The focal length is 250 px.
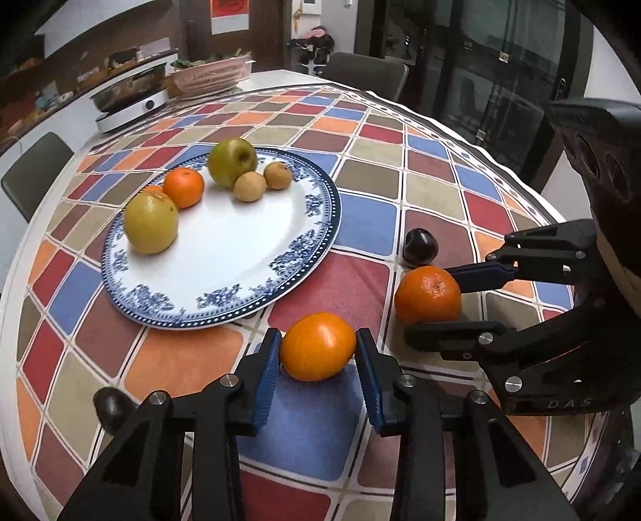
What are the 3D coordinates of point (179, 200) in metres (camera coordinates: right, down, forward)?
(-0.123, -0.064, 0.188)

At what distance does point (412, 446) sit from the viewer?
0.161ft

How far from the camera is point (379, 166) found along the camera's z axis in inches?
10.45

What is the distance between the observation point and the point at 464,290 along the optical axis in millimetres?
141

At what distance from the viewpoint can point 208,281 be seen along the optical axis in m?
0.155

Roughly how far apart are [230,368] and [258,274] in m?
0.062

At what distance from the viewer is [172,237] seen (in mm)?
167

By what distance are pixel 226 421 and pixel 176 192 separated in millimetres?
195

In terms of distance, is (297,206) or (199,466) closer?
(199,466)

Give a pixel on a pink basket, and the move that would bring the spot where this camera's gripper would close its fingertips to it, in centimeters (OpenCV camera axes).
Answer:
(212, 76), offset (-28.4, -56.2, 32.9)

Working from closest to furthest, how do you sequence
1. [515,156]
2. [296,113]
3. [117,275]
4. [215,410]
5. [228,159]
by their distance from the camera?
1. [215,410]
2. [117,275]
3. [228,159]
4. [296,113]
5. [515,156]

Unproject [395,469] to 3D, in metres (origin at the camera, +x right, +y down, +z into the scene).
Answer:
(0.041, 0.104, 0.095)

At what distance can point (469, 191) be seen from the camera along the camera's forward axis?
0.253 meters

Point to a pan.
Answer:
(132, 100)

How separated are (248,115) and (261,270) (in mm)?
371

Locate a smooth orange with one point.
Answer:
(319, 346)

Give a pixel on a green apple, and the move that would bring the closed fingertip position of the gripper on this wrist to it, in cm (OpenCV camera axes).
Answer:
[232,161], offset (-7.6, -13.4, 6.4)

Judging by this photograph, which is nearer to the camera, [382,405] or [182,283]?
[382,405]

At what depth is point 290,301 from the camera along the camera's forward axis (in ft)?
0.510

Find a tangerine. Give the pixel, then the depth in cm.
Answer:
(184,187), 18.5 cm

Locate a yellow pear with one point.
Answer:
(150, 223)

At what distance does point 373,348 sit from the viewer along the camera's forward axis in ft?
0.329

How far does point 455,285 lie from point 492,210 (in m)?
0.188
